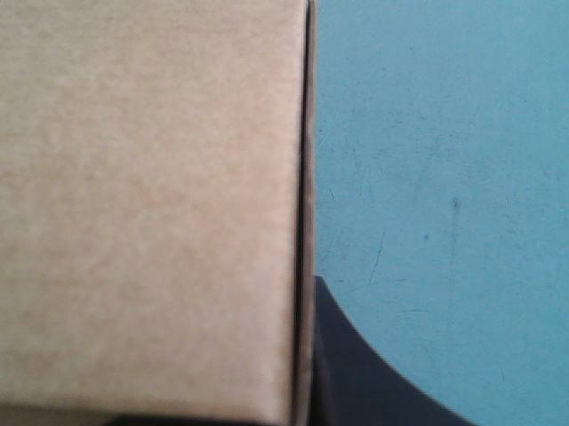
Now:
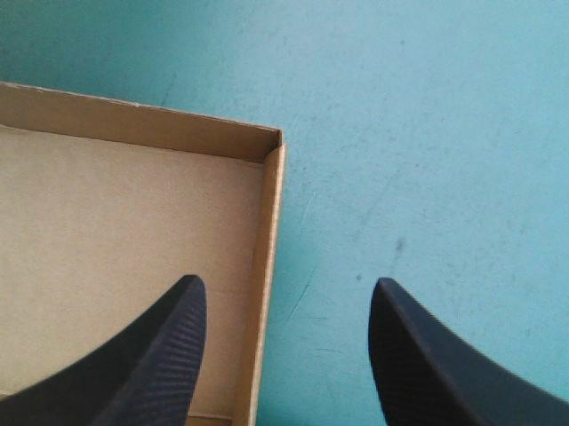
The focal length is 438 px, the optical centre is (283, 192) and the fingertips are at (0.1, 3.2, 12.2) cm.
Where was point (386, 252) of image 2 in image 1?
[445, 211]
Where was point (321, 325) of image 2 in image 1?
[402, 287]
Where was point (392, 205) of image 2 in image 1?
[438, 170]
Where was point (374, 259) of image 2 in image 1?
[436, 219]
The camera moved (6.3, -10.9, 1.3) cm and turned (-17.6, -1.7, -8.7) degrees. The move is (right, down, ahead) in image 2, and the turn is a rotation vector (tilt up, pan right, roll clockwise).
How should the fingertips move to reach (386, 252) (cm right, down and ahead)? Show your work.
Same point in image 1: (445, 211)
Lens distortion: small
Without the rotation = (445, 211) rotated by (17.6, 1.7, 8.7) degrees = (470, 100)
Parallax in y = 100 - 252 = -152 px
Pixels from centre = 100 - 192 = -92 px
Depth = (focal length × move down - pixels from centre × move ahead) / parallax = (438 × (-10.9) - (-92) × 1.3) / (-152) = (-4774.2 - (-119.6)) / (-152) = -4654.6 / (-152) = 30.6 cm
Right of the camera = (x - centre x) × depth / focal length = (386 - 283) × 30.6 / 438 = 7.2 cm
Down from the camera = (y - centre y) × depth / focal length = (252 - 192) × 30.6 / 438 = 4.2 cm
Offset = (right, down, depth) - fingertips = (7.2, 4.2, 30.6) - (0.1, 3.2, 12.2) = (7.1, 1.0, 18.4) cm
Between the fingers? no
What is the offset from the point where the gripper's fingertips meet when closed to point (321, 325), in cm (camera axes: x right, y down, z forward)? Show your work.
Same point in image 1: (402, 287)
Lens distortion: small
Without the rotation = (402, 287) rotated by (17.6, 1.7, 8.7) degrees = (408, 169)
Parallax in y = 169 - 325 = -156 px
Pixels from centre = 169 - 192 = -23 px
Depth = (focal length × move down - pixels from centre × move ahead) / parallax = (438 × (-10.9) - (-23) × 1.3) / (-156) = (-4774.2 - (-29.9)) / (-156) = -4744.3 / (-156) = 30.4 cm
Right of the camera = (x - centre x) × depth / focal length = (321 - 283) × 30.4 / 438 = 2.6 cm
Down from the camera = (y - centre y) × depth / focal length = (325 - 192) × 30.4 / 438 = 9.2 cm
Offset = (right, down, depth) - fingertips = (2.6, 9.2, 30.4) - (0.1, 3.2, 12.2) = (2.5, 6.0, 18.2) cm
Between the fingers? no
